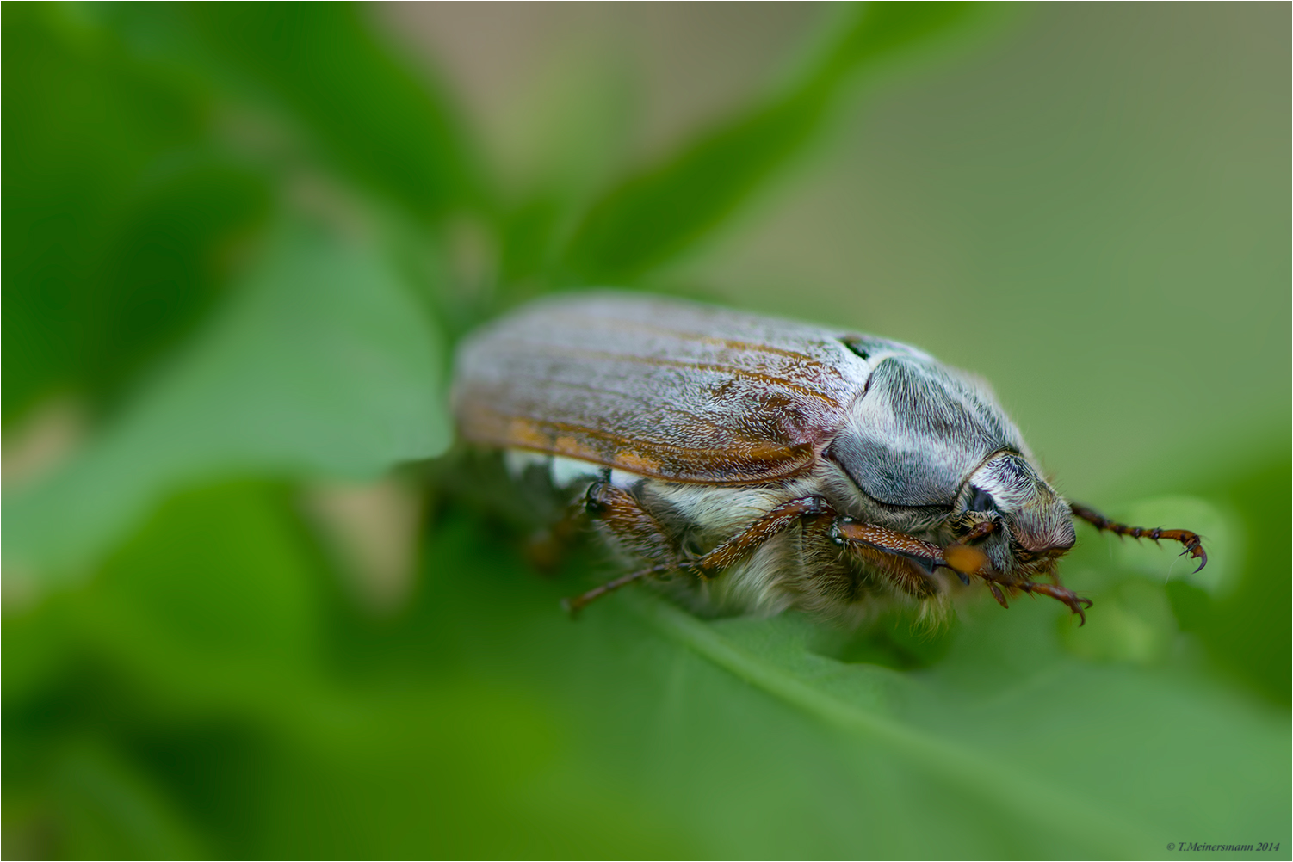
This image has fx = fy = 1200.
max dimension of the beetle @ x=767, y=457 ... 0.026 m
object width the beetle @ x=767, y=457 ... 0.010 m
